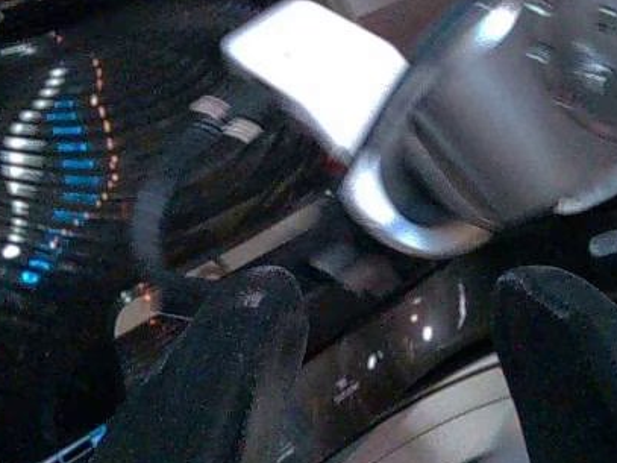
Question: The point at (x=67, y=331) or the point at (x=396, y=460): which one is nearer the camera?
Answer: the point at (x=67, y=331)

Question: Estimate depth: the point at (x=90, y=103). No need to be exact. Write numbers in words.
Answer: five hundred thirty-three millimetres

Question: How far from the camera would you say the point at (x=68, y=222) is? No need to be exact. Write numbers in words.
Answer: four hundred ninety-three millimetres

